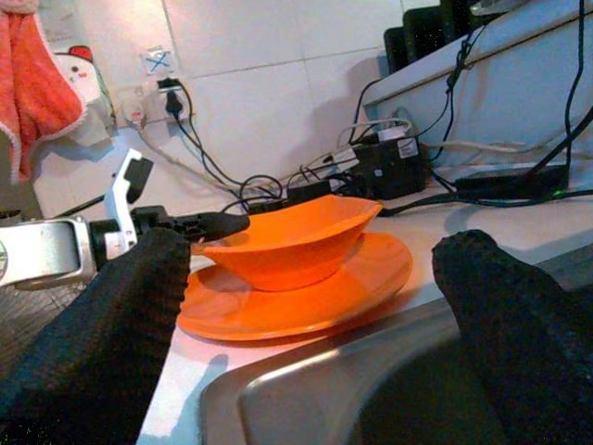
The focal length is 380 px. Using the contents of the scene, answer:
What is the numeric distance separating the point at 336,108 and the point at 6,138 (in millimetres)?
652

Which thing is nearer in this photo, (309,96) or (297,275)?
(297,275)

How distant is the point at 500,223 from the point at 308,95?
1.877 feet

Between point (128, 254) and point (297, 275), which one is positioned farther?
point (297, 275)

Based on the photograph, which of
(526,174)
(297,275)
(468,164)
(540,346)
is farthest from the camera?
(468,164)

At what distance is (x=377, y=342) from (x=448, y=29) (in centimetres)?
62.6

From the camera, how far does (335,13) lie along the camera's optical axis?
85.1 centimetres

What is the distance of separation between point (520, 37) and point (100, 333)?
567 mm

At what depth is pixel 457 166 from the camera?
0.646 m

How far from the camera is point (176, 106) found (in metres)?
0.739

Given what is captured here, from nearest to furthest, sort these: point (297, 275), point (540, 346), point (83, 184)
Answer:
1. point (540, 346)
2. point (297, 275)
3. point (83, 184)

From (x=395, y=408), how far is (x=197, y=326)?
0.515 feet

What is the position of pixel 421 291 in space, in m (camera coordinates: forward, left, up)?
(0.286, -0.095, -0.057)

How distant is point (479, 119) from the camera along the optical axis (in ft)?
1.874

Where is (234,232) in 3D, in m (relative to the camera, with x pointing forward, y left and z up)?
(0.405, 0.068, -0.016)

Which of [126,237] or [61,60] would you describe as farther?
[61,60]

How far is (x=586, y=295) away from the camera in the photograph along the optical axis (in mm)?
246

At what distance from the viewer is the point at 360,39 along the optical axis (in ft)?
2.859

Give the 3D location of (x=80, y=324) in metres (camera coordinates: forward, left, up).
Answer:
(0.062, 0.036, -0.018)

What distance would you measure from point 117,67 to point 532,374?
2.754ft

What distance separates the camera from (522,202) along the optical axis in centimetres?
43.7

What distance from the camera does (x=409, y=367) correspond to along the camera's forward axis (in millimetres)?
214

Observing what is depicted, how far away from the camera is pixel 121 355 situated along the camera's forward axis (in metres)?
0.065
